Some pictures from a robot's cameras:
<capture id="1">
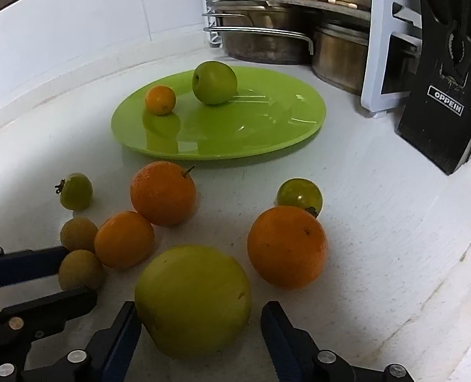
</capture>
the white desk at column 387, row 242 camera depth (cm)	15.2
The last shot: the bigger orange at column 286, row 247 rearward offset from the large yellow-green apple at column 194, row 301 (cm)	3.0
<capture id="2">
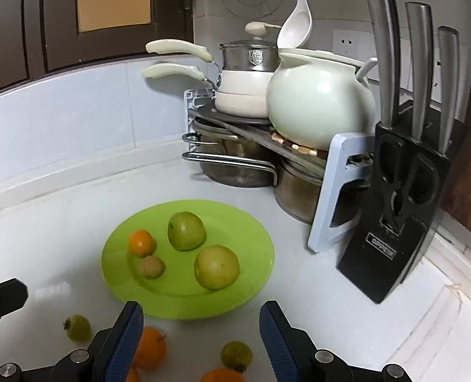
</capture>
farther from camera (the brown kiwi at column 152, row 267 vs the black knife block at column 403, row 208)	brown kiwi
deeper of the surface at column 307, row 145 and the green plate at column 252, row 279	surface at column 307, row 145
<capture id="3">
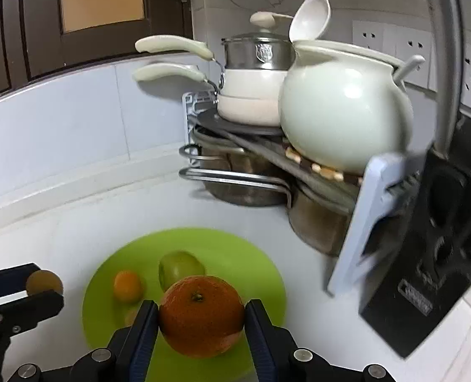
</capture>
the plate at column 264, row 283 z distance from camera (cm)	27.2
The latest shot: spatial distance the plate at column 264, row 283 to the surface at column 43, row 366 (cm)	26.4
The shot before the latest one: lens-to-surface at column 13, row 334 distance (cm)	18.1
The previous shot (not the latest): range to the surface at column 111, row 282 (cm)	25.7
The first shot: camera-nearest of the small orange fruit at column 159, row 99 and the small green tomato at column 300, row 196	small green tomato
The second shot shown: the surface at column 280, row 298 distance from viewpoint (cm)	27.8
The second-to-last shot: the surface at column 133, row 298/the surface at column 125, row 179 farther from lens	surface at column 125, row 179
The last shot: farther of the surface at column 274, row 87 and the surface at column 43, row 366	surface at column 274, row 87
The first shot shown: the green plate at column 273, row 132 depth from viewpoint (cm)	21.8
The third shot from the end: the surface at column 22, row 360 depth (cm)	6.1
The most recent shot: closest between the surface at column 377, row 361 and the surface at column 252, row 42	surface at column 377, row 361
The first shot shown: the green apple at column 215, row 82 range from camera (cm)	25.2
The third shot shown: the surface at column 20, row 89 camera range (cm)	33.8
